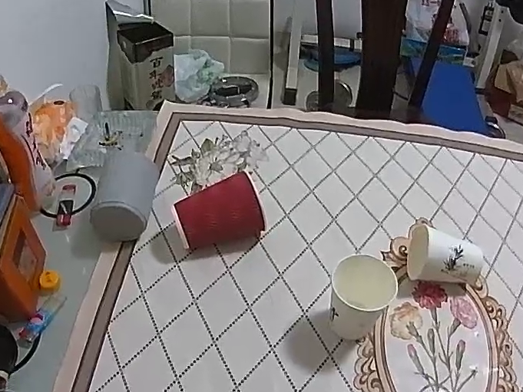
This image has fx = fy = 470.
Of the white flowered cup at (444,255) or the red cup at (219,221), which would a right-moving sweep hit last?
the white flowered cup
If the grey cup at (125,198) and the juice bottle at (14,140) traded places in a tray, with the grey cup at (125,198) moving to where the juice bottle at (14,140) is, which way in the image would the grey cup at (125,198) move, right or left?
left
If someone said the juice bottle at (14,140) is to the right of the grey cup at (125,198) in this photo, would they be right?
no
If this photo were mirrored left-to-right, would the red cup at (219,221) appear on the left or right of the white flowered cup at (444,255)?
right
